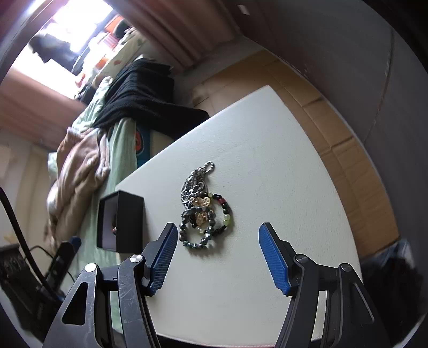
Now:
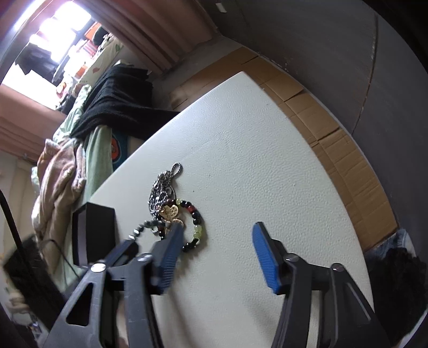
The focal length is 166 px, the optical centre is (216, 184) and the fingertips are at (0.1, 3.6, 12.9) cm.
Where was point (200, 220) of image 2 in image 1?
[229, 210]
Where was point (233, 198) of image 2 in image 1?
[257, 194]
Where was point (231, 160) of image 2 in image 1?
[257, 163]
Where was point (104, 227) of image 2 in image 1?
[133, 214]
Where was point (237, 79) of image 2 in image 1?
[264, 92]
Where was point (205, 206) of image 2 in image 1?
[234, 199]
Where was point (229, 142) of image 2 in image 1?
[256, 148]
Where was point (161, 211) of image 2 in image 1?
[194, 201]
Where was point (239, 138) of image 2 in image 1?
[264, 145]
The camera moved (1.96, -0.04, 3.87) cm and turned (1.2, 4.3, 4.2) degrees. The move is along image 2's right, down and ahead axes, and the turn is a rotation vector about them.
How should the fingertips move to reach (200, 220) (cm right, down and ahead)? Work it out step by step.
In image 1: (229, 210)
Lens distortion: small
Without the rotation = (229, 210) rotated by (-1.2, -4.3, -4.2) degrees = (219, 213)
Disparity in x = 219 - 200 = 19 px
Pixels from centre = 219 - 216 = 3 px
Depth = (focal length · move right - pixels from centre · move ahead) / disparity = (166 · 1.96 - 3 · 3.87) / 19 = (325.36 - 11.61) / 19 = 313.75 / 19 = 16.5 cm
Right of the camera = (x - centre x) · depth / focal length = (200 - 216) · 16.5 / 166 = -1.6 cm
Down from the camera = (y - centre y) · depth / focal length = (220 - 184) · 16.5 / 166 = 3.6 cm
Offset = (right, down, depth) - fingertips = (-1.6, 3.6, 16.5) - (0.1, 3.6, 12.9) = (-1.7, 0.0, 3.6) cm
If I closed now, would that point be between the fingertips? no
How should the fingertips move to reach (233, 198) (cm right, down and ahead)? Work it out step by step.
In image 1: (257, 194)
Lens distortion: too large to triangulate
Depth by eye ≈ 15.9 cm
Right of the camera = (x - centre x) · depth / focal length = (233 - 216) · 15.9 / 166 = 1.6 cm
Down from the camera = (y - centre y) · depth / focal length = (198 - 184) · 15.9 / 166 = 1.3 cm
Offset = (right, down, depth) - fingertips = (1.6, 1.3, 15.9) - (0.1, 3.6, 12.9) = (1.5, -2.3, 3.0) cm
If I closed now, would that point be between the fingertips? no
